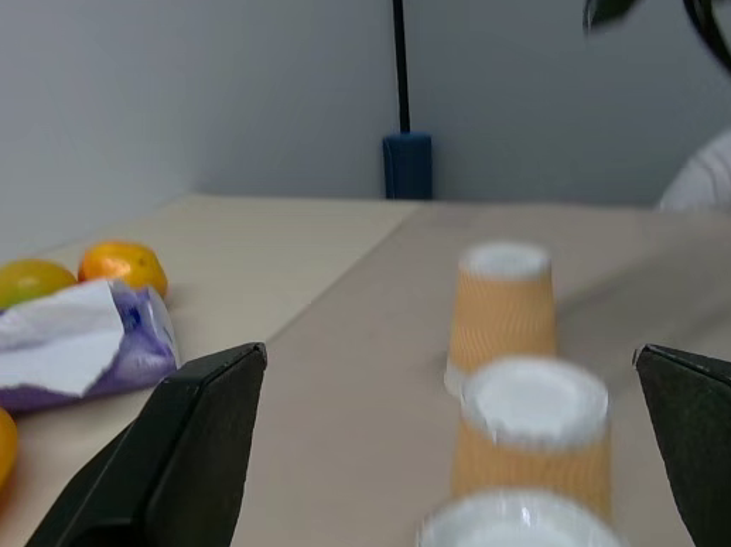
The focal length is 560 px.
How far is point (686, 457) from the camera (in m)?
0.087
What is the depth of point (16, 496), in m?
0.281
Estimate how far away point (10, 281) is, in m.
0.421
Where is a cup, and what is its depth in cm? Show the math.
Position in the image: (504, 315)
Opposite edges: (453, 319), (554, 319)
Size in the image = 554 − 453 = 101 px
True size ≈ 5.9 cm
Depth = focal length × true size ÷ size in the image = 560 × 5.9 ÷ 101 = 32.7 cm
